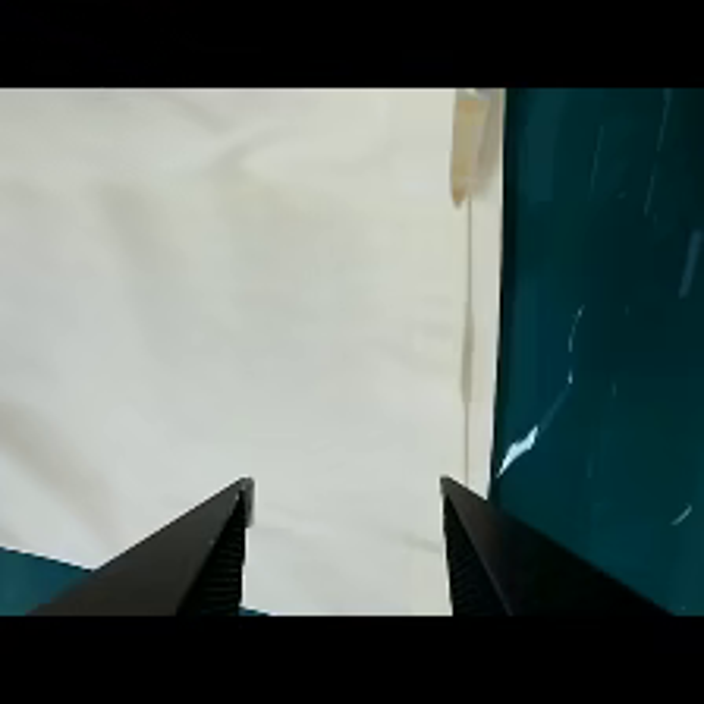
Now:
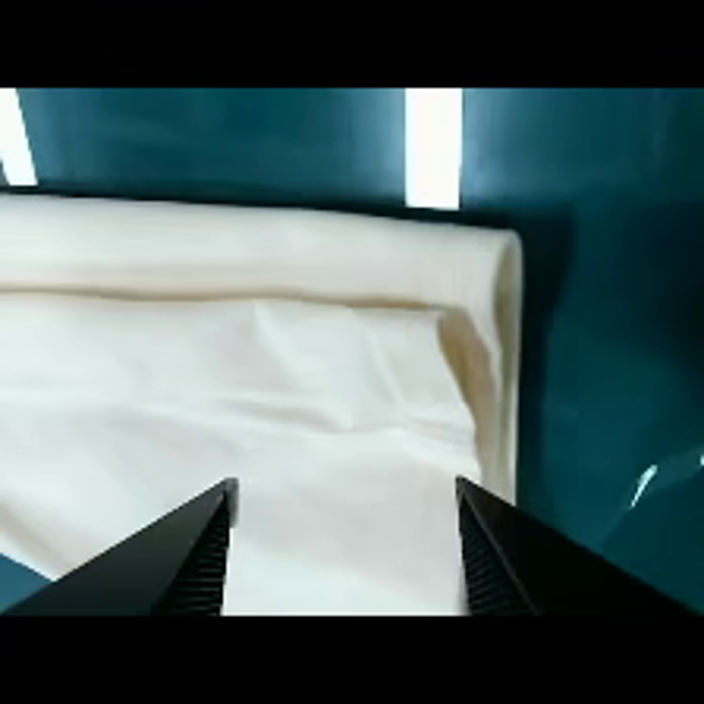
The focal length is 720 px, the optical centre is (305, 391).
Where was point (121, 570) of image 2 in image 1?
on the gripper
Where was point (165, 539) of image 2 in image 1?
on the gripper
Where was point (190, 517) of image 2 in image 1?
on the gripper
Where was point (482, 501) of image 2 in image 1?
on the gripper
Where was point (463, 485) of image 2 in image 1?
on the gripper
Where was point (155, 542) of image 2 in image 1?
on the gripper
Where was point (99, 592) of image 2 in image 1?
on the gripper
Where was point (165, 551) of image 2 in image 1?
on the gripper
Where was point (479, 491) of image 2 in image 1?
on the gripper
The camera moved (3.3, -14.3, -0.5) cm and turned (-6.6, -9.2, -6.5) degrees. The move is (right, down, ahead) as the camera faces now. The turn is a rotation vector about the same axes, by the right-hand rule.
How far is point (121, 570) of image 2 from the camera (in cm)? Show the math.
Same point in image 1: it moves with the camera, so can't triangulate
Estimated depth ≈ 11.9 cm
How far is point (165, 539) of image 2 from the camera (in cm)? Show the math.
Same point in image 1: it moves with the camera, so can't triangulate
Estimated depth ≈ 13.3 cm
